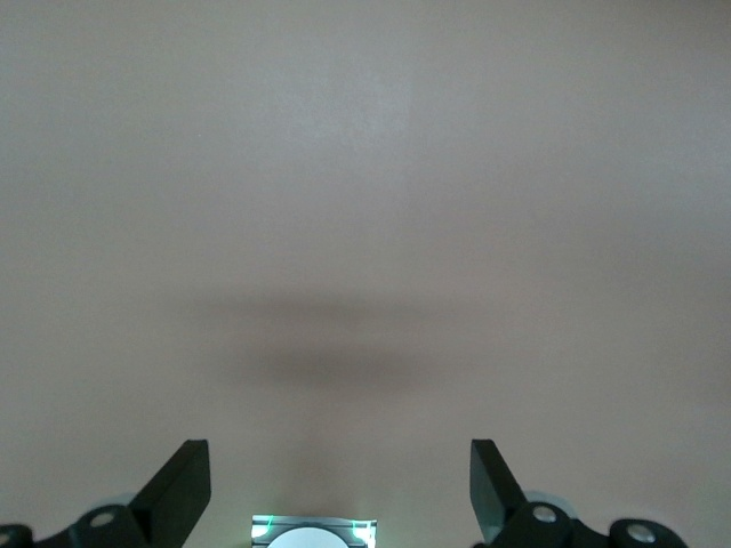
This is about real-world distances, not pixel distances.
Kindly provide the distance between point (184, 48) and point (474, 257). Somewhere around 452 mm.
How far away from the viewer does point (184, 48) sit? Around 533 mm.
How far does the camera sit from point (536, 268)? It's about 615 mm away.
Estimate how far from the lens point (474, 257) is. 608 mm from the camera.
